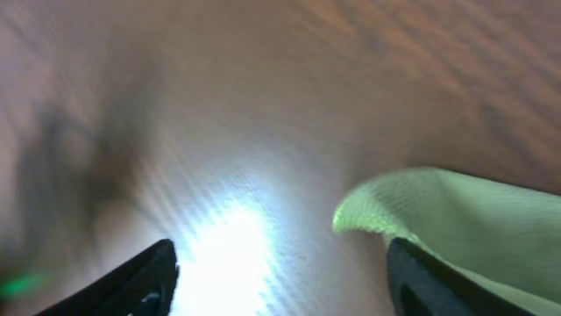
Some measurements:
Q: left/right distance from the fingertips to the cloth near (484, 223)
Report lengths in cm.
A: 10.3 cm right
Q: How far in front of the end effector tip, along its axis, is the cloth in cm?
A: 4.3 cm
